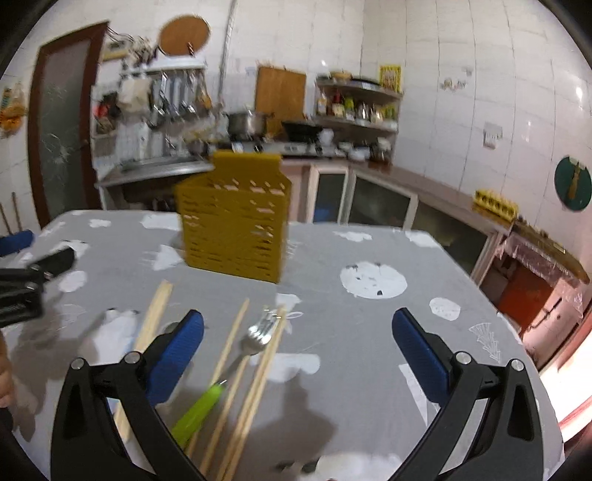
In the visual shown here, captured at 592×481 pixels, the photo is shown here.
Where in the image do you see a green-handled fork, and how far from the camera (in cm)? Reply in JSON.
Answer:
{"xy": [224, 377], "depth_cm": 18.4}

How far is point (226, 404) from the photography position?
0.521 ft

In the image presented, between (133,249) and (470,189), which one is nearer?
(133,249)

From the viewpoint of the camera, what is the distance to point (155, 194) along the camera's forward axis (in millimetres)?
988

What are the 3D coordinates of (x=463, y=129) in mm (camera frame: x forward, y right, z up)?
(1168, 1210, 824)

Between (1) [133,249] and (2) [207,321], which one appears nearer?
(2) [207,321]

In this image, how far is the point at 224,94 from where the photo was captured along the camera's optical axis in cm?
131.5

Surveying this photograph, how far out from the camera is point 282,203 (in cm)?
27.0

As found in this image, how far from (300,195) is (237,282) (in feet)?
4.009

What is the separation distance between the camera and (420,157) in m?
1.554

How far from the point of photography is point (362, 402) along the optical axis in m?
0.173

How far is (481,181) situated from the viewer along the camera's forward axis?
1.167 m

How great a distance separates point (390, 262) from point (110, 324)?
0.458m

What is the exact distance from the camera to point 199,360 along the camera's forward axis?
197mm

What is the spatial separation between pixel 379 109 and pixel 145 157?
1823 millimetres

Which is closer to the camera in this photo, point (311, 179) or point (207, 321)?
point (207, 321)

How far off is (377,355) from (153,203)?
160.6cm

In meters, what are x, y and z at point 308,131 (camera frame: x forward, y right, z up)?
(1.386, 0.079, 0.741)
